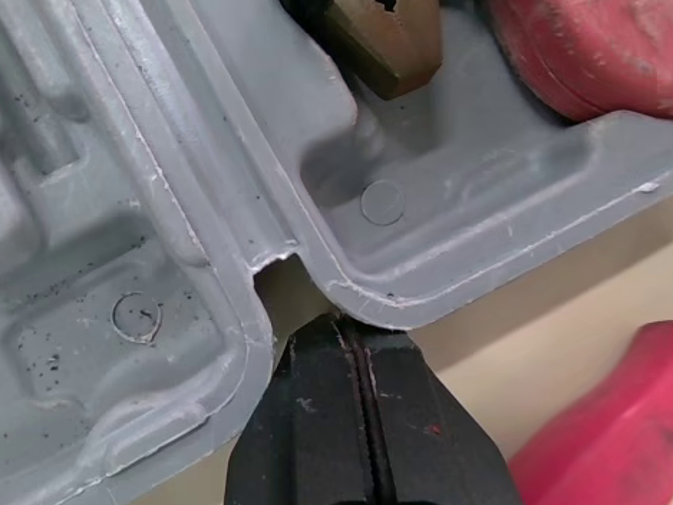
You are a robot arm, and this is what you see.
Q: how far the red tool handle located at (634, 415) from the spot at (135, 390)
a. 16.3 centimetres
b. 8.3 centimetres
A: b.
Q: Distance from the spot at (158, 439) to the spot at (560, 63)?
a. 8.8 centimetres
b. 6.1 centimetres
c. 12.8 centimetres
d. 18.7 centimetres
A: a.
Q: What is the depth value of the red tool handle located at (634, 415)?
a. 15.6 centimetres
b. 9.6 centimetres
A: b.
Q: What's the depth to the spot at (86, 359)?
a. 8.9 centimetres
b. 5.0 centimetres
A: a.
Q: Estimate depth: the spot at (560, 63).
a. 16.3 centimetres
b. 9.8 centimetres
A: b.
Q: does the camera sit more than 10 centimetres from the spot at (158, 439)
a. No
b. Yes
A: a.
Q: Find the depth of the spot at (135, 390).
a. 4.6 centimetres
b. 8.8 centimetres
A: b.
